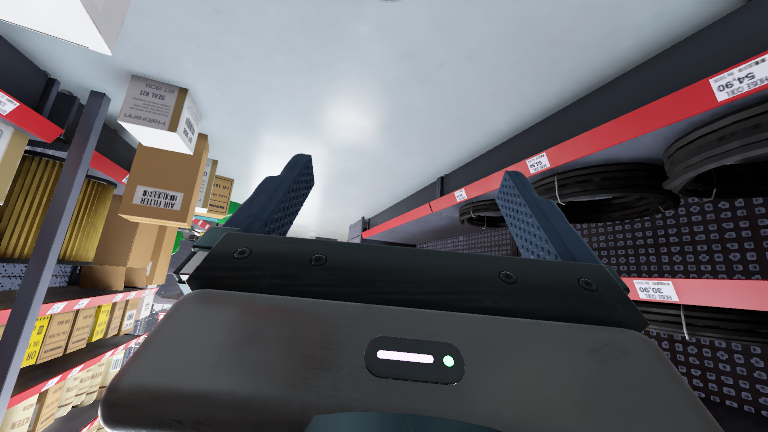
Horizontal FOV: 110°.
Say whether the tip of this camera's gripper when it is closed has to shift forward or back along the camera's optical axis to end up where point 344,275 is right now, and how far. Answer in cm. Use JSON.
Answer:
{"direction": "back", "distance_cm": 9.3}

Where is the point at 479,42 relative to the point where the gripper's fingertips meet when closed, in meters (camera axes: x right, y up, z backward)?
(0.167, 0.304, -0.350)

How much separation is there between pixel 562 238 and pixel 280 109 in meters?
0.822

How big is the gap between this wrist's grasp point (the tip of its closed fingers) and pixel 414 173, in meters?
1.020

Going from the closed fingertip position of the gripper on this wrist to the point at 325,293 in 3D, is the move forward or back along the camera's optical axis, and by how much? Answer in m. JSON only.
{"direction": "back", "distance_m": 0.097}

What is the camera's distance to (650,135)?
47.2cm

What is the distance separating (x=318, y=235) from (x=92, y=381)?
223.9 cm

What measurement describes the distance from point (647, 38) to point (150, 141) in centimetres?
113.9

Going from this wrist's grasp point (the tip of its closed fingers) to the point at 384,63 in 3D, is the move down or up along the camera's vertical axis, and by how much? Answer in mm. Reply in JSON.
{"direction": "up", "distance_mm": 303}

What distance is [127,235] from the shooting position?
3.790 feet

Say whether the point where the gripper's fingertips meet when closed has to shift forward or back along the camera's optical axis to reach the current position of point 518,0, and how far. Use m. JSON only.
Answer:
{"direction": "forward", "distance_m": 0.270}

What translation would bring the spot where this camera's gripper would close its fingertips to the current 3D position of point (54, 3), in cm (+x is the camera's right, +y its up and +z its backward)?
(-21.1, 10.4, -0.1)

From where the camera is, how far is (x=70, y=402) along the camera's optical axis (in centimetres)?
101.9

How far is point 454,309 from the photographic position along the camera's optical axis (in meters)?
0.064

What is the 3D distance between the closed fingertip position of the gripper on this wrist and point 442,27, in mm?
463

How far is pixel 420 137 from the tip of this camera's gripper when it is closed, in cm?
74.8

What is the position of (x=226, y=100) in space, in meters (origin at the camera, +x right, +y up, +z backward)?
(-0.436, 0.320, -0.750)

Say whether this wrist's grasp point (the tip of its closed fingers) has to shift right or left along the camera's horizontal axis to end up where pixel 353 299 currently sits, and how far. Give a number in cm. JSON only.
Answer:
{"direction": "left", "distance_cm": 2.0}

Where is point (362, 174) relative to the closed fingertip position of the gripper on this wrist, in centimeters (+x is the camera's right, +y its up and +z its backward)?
(-11.0, 16.4, -105.7)

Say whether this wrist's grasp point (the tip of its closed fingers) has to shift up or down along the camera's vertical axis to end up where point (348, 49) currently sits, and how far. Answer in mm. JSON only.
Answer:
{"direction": "up", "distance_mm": 315}
